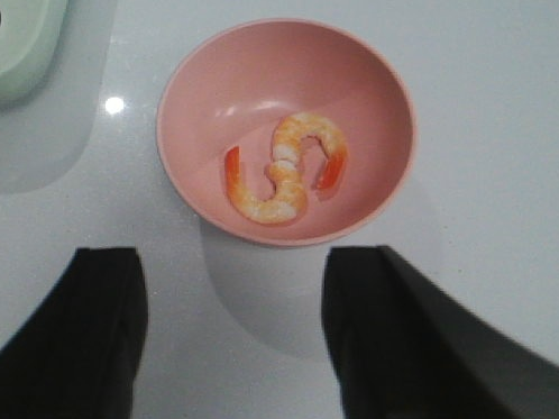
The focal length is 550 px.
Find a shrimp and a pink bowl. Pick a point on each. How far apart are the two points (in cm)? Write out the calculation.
Shrimp: at (287, 202), depth ≈ 29.7 cm
Pink bowl: at (263, 71), depth ≈ 32.5 cm
Difference in the image plane ≈ 7.6 cm
Depth difference = 32.5 − 29.7 = 2.8 cm
Distance = √(difference in the image plane² + depth difference²) = √(7.6² + 2.8²) = 8.1 cm
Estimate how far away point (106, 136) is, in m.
0.35
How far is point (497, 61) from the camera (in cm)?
36.3
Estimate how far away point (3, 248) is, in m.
0.32
